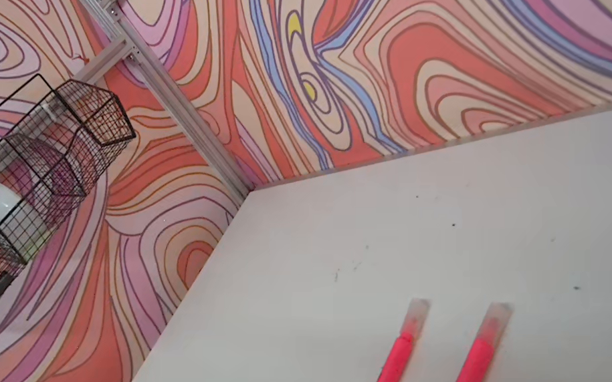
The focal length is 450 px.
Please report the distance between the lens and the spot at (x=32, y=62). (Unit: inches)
26.3
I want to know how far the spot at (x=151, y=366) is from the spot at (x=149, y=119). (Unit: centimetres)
42.4
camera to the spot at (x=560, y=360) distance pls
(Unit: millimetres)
392
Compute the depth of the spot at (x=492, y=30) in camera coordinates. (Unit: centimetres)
58.6
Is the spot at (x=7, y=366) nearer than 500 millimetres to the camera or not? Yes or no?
no
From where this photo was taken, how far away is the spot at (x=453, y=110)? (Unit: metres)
0.672
